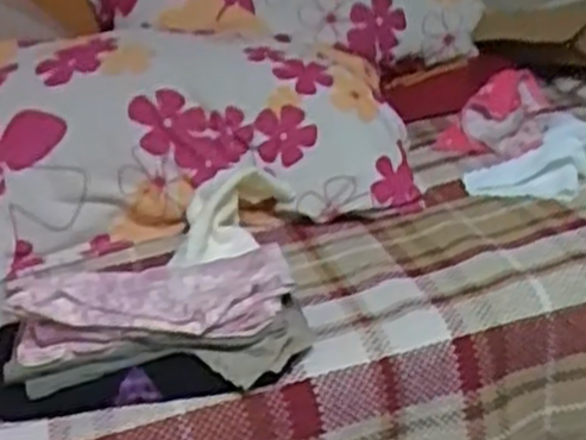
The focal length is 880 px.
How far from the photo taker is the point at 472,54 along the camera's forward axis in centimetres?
154.2

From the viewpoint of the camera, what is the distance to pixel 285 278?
0.865 m

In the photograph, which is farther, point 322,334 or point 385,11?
point 385,11

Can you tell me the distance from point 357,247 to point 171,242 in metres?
0.233

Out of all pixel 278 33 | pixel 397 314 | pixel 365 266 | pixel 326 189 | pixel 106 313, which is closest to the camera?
pixel 106 313

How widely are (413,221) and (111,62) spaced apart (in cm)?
43.7

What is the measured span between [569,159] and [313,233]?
1.142ft

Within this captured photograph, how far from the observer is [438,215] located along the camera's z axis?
1141 mm

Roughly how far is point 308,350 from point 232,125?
1.236 ft

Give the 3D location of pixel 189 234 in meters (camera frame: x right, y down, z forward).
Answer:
(-0.125, 0.018, 1.092)

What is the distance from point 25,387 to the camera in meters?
0.838

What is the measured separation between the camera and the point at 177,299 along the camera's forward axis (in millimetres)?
885

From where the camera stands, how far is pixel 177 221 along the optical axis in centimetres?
114.2

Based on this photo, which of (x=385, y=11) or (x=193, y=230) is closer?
(x=193, y=230)

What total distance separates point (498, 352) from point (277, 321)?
235 mm

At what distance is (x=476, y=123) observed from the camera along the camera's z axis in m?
1.310

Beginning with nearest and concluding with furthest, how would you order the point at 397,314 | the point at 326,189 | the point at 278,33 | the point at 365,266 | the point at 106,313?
the point at 106,313 < the point at 397,314 < the point at 365,266 < the point at 326,189 < the point at 278,33

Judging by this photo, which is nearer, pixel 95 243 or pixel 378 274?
pixel 378 274

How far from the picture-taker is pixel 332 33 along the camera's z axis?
1434 millimetres

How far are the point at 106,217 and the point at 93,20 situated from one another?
0.716 m

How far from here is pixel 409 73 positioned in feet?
4.938

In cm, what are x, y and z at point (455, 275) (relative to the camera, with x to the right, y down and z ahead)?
(18.3, 6.2, 98.5)

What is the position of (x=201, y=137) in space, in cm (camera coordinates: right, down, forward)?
(-11.6, -10.6, 114.3)
